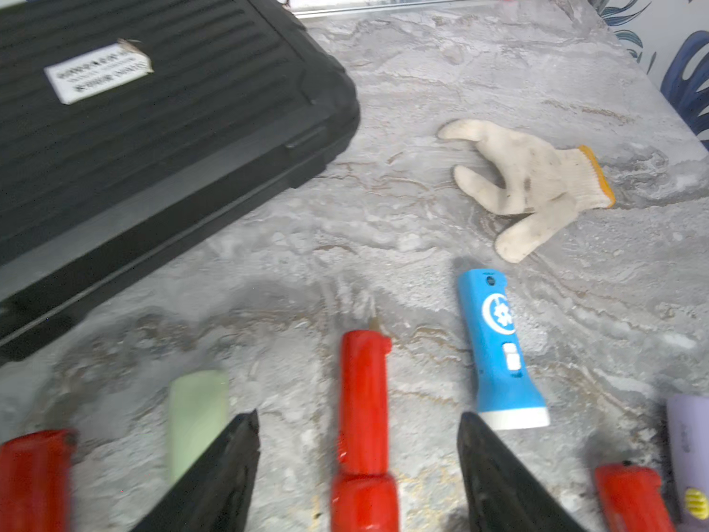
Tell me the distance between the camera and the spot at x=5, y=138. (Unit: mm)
Approximately 212 millimetres.
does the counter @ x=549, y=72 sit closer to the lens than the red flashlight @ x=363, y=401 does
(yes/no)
no
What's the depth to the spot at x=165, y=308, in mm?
260 millimetres, roughly.
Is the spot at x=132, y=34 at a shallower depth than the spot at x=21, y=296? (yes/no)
no
